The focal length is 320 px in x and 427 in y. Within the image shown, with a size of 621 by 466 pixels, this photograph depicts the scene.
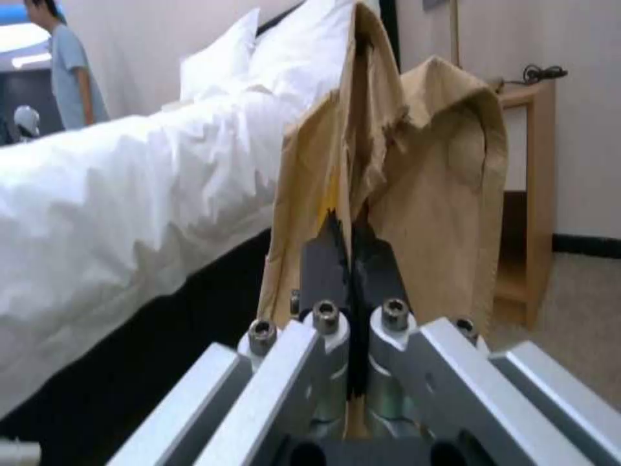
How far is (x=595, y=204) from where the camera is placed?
95.2cm

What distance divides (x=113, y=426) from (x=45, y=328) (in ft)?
0.683

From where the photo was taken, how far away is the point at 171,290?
0.545 m

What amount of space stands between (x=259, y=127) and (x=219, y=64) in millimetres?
1063

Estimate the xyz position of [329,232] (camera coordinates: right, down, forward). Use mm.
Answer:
(8, -1, 130)

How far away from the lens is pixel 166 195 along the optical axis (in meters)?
0.528

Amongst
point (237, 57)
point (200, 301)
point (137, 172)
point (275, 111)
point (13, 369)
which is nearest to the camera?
point (13, 369)

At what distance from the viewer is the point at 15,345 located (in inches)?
15.31

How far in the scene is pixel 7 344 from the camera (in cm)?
38.3

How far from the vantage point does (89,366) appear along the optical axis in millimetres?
502

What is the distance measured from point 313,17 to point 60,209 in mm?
1008

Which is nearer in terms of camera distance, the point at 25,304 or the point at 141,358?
the point at 25,304

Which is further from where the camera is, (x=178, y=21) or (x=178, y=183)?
(x=178, y=21)

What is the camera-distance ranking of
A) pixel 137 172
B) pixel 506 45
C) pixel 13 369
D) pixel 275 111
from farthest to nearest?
pixel 506 45, pixel 275 111, pixel 137 172, pixel 13 369

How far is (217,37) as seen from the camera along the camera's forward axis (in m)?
1.742

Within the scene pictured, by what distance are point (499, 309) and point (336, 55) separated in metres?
0.777

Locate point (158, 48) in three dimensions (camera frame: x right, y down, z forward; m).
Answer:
(-1.022, -0.937, 2.097)

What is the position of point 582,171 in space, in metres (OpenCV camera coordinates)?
(0.828, -0.144, 0.955)

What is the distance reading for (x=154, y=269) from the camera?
51.4 centimetres

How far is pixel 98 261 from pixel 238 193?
0.260m

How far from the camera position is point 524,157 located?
71.6 cm

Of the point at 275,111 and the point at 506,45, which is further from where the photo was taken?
the point at 506,45

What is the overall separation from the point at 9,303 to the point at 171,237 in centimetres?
20.6
